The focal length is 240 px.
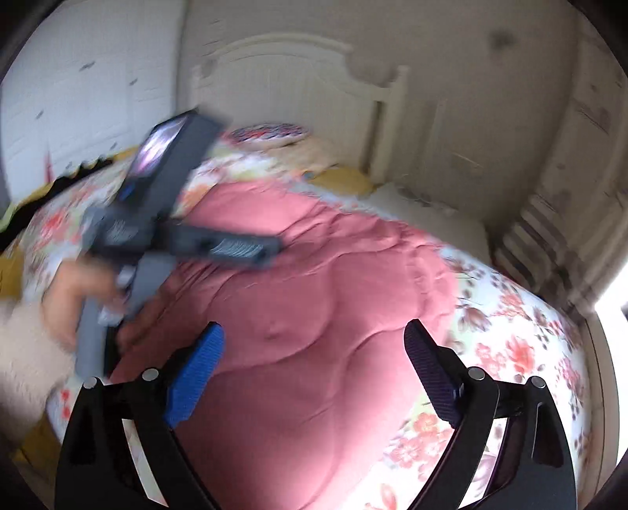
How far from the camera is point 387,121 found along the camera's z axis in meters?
0.953

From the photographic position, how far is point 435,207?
1.010 m

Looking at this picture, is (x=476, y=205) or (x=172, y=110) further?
(x=172, y=110)

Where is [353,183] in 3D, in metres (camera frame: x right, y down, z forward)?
(0.188, -0.350, 1.087)

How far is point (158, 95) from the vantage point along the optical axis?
112.9cm

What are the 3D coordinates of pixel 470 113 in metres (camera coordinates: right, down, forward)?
(0.688, -0.635, 0.745)

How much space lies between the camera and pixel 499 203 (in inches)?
34.39

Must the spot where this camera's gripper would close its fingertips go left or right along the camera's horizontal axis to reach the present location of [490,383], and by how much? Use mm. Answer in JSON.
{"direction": "right", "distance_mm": 58}

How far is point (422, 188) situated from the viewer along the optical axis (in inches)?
41.83

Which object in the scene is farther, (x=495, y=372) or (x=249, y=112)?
(x=249, y=112)

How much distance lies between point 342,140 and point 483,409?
1.256m

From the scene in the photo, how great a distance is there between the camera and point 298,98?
107.9 centimetres

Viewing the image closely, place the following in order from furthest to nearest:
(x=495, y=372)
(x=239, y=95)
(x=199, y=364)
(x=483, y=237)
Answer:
(x=239, y=95)
(x=483, y=237)
(x=495, y=372)
(x=199, y=364)

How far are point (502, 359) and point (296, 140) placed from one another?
117.9 centimetres

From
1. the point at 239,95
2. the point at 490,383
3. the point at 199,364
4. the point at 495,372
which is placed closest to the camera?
the point at 490,383

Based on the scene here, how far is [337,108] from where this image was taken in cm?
103.0

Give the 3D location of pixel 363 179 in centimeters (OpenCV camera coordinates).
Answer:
(24.8, -39.8, 115.0)

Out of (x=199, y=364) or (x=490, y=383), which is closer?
(x=490, y=383)

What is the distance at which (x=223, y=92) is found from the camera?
119.7 centimetres

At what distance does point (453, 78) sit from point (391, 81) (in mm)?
297

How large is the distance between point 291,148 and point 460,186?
2.746 ft

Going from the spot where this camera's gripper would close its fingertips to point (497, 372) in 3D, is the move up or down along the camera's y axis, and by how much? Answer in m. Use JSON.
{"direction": "down", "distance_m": 0.114}

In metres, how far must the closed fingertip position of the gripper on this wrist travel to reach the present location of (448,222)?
1.014

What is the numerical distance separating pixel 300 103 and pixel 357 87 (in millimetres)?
328

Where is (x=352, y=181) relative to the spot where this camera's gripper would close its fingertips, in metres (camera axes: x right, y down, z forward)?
(0.184, -0.404, 0.976)

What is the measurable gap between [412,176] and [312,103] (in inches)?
25.14

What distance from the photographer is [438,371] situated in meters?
0.073
